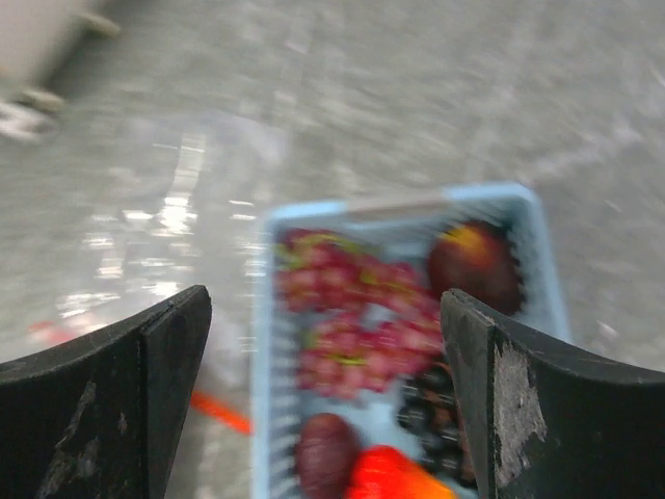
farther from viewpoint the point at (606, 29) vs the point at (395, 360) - the point at (606, 29)
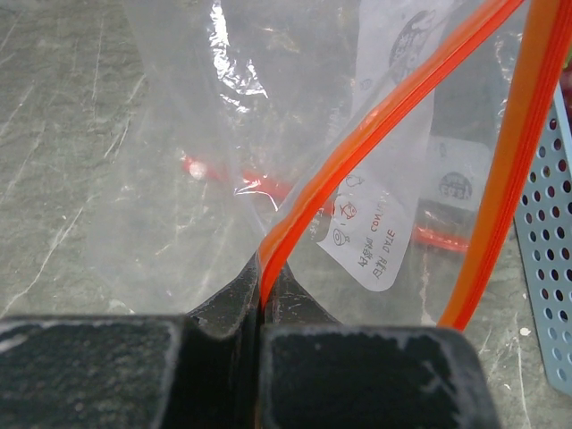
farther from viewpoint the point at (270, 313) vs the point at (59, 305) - the point at (59, 305)
